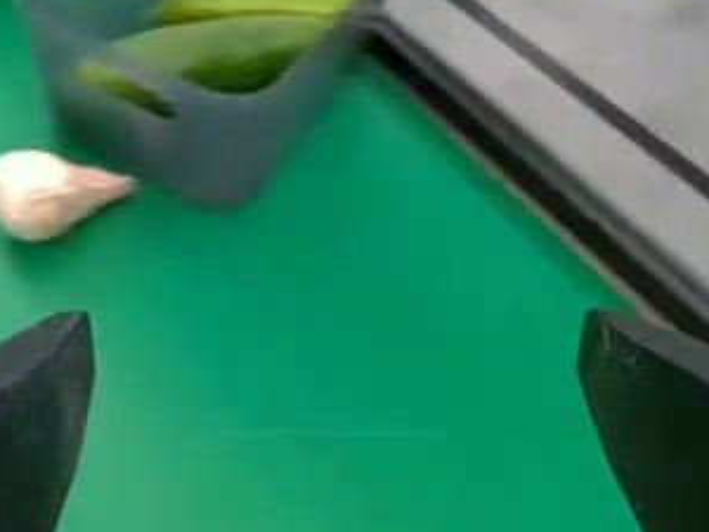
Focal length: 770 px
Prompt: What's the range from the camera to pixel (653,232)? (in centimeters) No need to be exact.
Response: 41 centimeters or so.

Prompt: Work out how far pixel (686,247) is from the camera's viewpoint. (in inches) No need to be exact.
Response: 66 inches, roughly.

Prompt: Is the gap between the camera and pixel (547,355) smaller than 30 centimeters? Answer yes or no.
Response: no

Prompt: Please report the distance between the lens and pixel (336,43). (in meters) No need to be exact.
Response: Pixel (336,43) sits about 0.40 meters away.

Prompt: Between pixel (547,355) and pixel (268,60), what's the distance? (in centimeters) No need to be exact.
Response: Straight line: 21 centimeters.

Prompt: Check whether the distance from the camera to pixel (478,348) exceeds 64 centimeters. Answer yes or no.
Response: no

